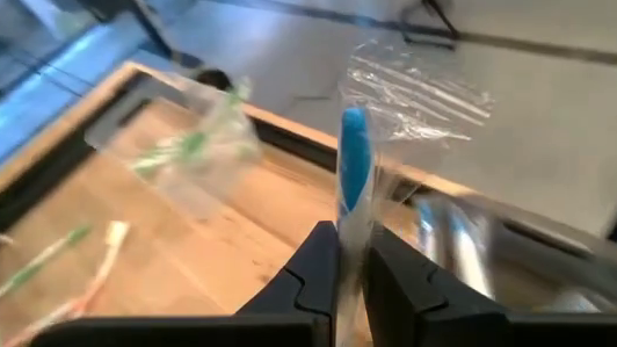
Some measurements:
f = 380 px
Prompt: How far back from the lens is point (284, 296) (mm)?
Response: About 63 mm

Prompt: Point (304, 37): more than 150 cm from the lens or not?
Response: Yes

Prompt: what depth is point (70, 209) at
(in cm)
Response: About 54.3 cm

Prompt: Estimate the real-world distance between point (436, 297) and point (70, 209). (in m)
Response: About 0.605 m

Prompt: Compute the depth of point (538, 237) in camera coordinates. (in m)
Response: About 0.262 m

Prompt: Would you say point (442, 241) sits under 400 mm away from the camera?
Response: Yes

